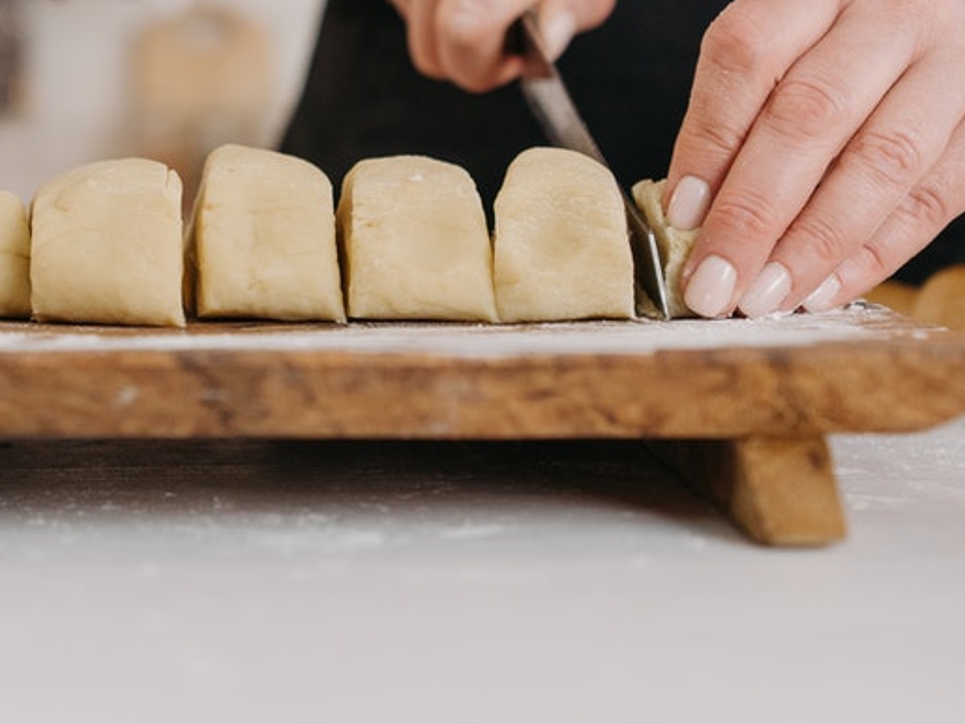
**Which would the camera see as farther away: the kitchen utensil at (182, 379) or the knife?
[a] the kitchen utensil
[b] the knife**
[b] the knife

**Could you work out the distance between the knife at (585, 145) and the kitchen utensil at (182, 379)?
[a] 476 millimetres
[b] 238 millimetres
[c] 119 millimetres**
[b] 238 millimetres

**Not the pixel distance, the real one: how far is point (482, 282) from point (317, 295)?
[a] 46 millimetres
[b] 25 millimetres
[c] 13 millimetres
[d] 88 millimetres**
[a] 46 millimetres

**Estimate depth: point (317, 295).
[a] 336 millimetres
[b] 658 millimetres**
[b] 658 millimetres

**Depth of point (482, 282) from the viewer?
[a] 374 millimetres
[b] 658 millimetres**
[b] 658 millimetres

